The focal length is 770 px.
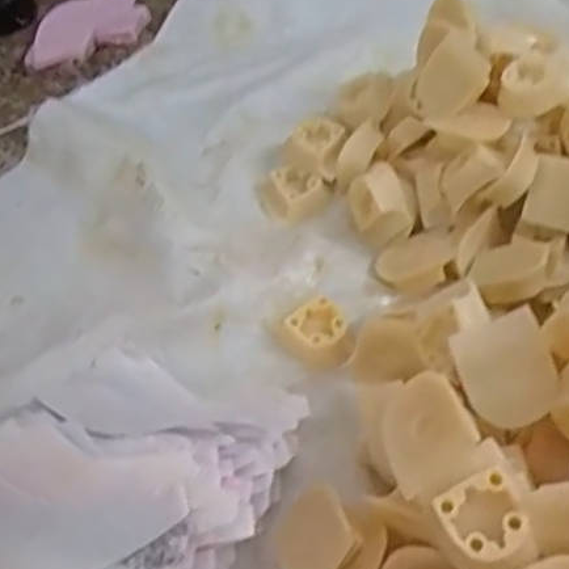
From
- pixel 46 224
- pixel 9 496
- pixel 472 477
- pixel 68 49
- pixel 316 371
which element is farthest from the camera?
pixel 68 49

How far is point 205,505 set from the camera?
310mm

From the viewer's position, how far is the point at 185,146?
536 mm

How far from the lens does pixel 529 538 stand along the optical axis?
295 mm

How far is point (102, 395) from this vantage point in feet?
1.38

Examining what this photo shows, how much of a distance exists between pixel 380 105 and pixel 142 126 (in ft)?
0.55

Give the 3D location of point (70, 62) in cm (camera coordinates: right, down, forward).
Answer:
(-17.2, -17.8, 60.3)

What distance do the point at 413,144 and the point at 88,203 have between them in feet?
0.70

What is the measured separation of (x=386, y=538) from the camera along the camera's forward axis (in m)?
0.35

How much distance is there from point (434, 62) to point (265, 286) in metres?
0.17

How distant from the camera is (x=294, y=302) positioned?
451mm

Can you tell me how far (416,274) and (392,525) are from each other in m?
0.15

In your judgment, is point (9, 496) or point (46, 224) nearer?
point (9, 496)

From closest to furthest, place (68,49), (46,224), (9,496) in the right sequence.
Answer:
1. (9,496)
2. (46,224)
3. (68,49)

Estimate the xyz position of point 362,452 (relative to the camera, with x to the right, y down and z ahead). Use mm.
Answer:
(40, 85, 408)

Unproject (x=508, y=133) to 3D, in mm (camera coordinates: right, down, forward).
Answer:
(134, -91, 459)

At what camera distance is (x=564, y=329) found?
0.33 m

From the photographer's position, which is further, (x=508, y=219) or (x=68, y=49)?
(x=68, y=49)

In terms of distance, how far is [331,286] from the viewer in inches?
18.19

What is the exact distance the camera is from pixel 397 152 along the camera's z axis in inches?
19.73

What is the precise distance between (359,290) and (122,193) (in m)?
0.17

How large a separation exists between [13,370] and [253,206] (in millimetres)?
181

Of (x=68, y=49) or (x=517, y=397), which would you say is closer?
(x=517, y=397)
